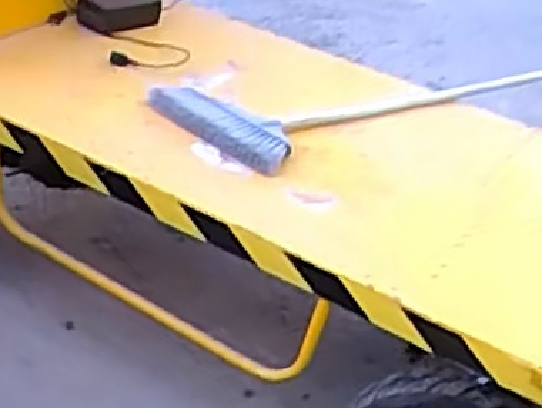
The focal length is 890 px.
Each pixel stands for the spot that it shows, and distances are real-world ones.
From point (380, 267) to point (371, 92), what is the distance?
567mm

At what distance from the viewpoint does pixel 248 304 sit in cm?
172.5

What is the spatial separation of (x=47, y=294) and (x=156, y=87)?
16.60 inches

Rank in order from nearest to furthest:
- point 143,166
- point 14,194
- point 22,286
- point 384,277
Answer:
point 384,277 → point 143,166 → point 22,286 → point 14,194

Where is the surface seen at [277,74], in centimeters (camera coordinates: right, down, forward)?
(1.2, -25.2, 174.1)

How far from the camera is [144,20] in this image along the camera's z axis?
5.866 feet

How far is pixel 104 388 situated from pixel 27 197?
52.9 centimetres

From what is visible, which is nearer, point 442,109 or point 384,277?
point 384,277

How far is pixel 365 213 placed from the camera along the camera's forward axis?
1358mm

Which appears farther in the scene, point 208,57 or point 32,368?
point 208,57

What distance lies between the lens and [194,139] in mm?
1438

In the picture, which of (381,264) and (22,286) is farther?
(22,286)

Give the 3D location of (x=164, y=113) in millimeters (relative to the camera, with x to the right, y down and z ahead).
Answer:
(-179, -152, 1490)

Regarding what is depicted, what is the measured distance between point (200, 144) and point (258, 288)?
393 millimetres

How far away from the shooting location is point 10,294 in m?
1.582

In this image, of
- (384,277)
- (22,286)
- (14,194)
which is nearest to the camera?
(384,277)

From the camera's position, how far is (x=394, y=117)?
1.652 metres

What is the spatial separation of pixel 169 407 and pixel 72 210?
20.57 inches

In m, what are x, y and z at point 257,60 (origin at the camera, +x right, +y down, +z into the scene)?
(-0.027, -0.284, 1.762)

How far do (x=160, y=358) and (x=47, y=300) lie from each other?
0.230 metres

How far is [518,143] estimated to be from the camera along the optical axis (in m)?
1.703

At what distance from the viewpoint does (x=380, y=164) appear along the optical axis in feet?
4.986

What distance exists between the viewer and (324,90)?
1.735 m
